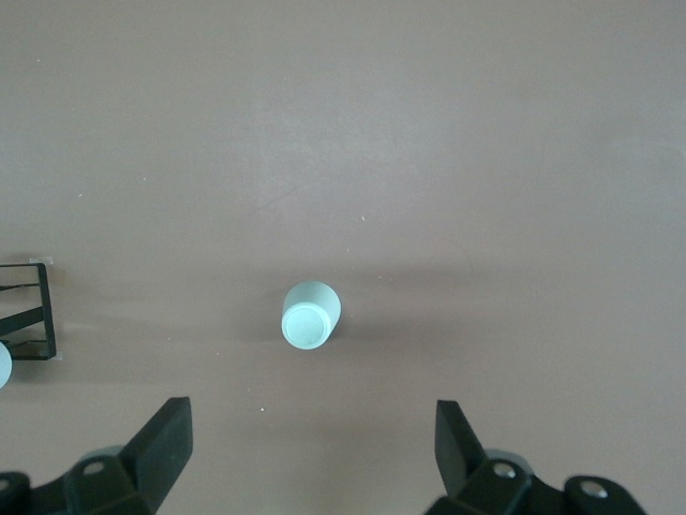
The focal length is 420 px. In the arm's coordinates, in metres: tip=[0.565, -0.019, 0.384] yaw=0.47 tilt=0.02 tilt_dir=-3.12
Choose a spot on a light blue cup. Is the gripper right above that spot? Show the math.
Light blue cup: at (311, 317)
Going straight down, the gripper lands at: (340, 273)
Error right in the image ≈ -0.030 m
Error up in the image ≈ -0.036 m
Image right, in the arm's axes = (cos(yaw), sin(yaw)) = (cos(0.47), sin(0.47)) = (0.892, 0.453)
Image up, in the arm's axes = (-sin(yaw), cos(yaw)) = (-0.453, 0.892)
Move = error right × image right + error up × image up = -0.030 × (0.892, 0.453) + (-0.036) × (-0.453, 0.892) = (-0.010, -0.046) m
Goal = tip + move = (0.565, -0.019) + (-0.010, -0.046) = (0.555, -0.065) m
Length of the move = √((-0.010)² + (-0.046)²) = 0.047 m
Lined up (within 0.02 m)? 0.047 ≥ 0.02, so no
